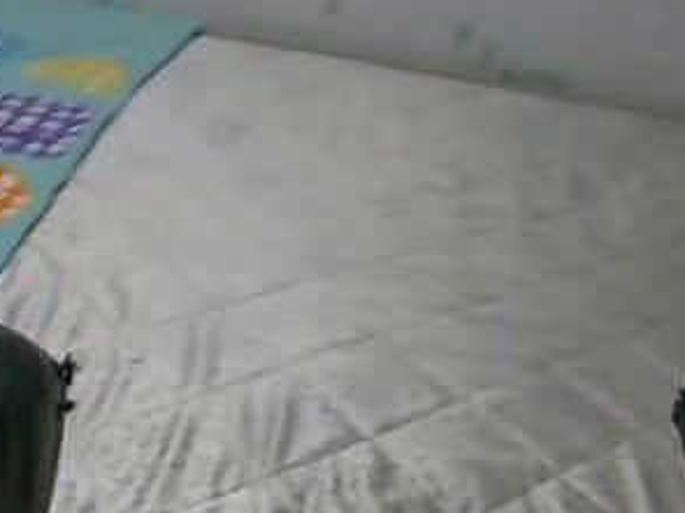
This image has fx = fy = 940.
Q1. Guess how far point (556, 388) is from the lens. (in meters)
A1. 0.742

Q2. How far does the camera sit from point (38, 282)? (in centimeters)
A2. 76.7

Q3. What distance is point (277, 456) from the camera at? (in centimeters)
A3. 63.0

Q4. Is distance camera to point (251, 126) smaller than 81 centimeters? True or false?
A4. false

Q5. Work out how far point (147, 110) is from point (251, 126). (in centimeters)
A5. 11.8

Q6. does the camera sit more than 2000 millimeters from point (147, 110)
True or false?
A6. false

